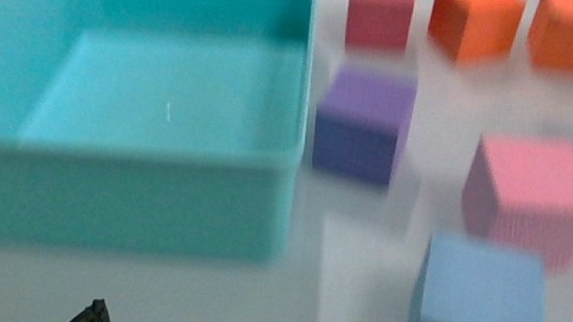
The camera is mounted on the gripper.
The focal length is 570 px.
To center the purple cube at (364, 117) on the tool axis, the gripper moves 5.0cm to the right and 8.5cm down.
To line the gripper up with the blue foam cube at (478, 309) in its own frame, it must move 12.4cm down.
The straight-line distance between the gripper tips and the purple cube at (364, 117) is 28.6cm.
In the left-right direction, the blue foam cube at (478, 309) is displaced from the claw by 8.9cm to the right.
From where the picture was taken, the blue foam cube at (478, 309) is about 27.4cm away.
